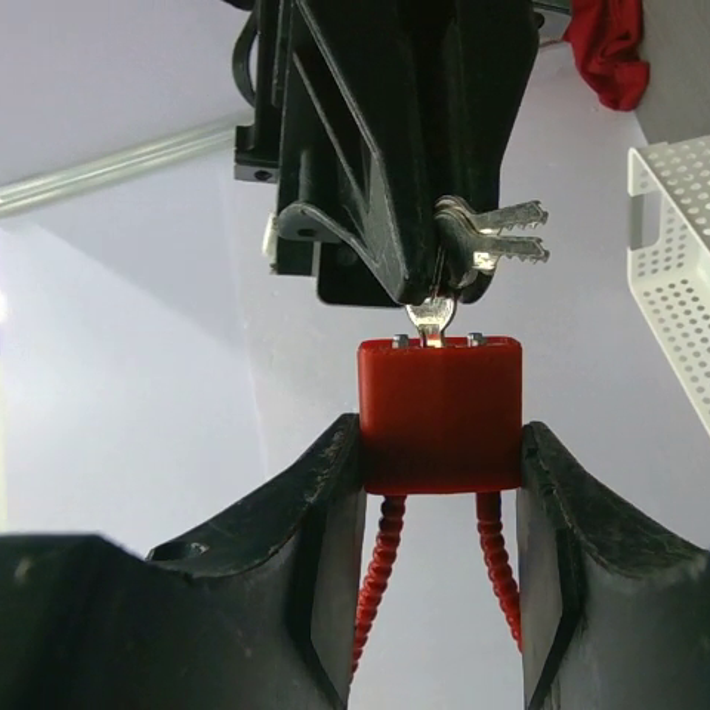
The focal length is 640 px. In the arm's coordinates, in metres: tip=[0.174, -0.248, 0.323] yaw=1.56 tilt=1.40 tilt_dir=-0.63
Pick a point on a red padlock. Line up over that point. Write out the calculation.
Red padlock: at (440, 414)
Spot straight below the gripper: right of the picture
Offset right in the picture ≈ -0.010 m
Offset up in the picture ≈ 0.020 m
Picture right, in the arm's axes = (cos(yaw), sin(yaw)) = (cos(1.56), sin(1.56)) = (0.011, 1.000)
Picture up, in the arm's axes = (-sin(yaw), cos(yaw)) = (-1.000, 0.011)
Move = offset right × picture right + offset up × picture up = -0.010 × (0.011, 1.000) + 0.020 × (-1.000, 0.011) = (-0.020, -0.010) m
Target = tip + move = (0.174, -0.248) + (-0.020, -0.010) = (0.154, -0.258) m
Distance to move = √((-0.020)² + (-0.010)²) = 0.022 m
Lined up before the move (within 0.02 m)? 0.022 ≥ 0.02, so no
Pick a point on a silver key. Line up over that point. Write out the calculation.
Silver key: at (431, 314)
Spot straight below the gripper: right of the picture
Offset right in the picture ≈ -0.029 m
Offset up in the picture ≈ 0.013 m
Picture right, in the arm's axes = (cos(yaw), sin(yaw)) = (cos(1.56), sin(1.56)) = (0.011, 1.000)
Picture up, in the arm's axes = (-sin(yaw), cos(yaw)) = (-1.000, 0.011)
Move = offset right × picture right + offset up × picture up = -0.029 × (0.011, 1.000) + 0.013 × (-1.000, 0.011) = (-0.013, -0.029) m
Target = tip + move = (0.174, -0.248) + (-0.013, -0.029) = (0.161, -0.277) m
Distance to move = √((-0.013)² + (-0.029)²) = 0.032 m
Lined up before the move (within 0.02 m)? 0.032 ≥ 0.02, so no
